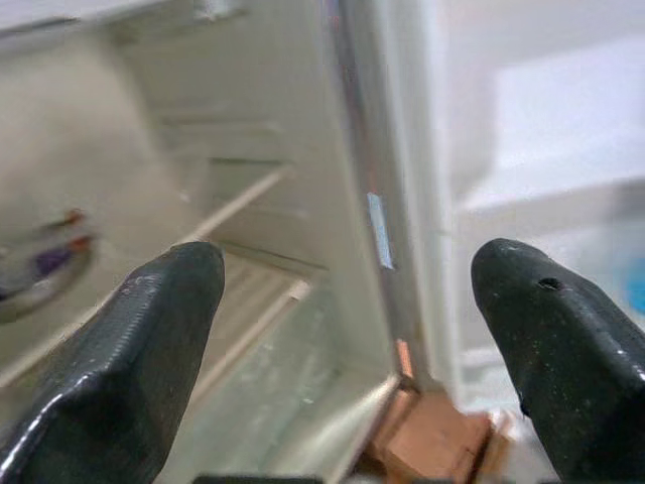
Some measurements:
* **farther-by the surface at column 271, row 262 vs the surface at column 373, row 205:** 16.0 centimetres
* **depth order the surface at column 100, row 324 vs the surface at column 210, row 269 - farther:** the surface at column 210, row 269
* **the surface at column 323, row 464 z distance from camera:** 61.1 centimetres
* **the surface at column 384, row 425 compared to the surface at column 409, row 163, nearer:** the surface at column 409, row 163
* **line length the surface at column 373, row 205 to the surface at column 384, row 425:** 41.5 centimetres
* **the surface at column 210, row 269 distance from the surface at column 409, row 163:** 30.1 centimetres
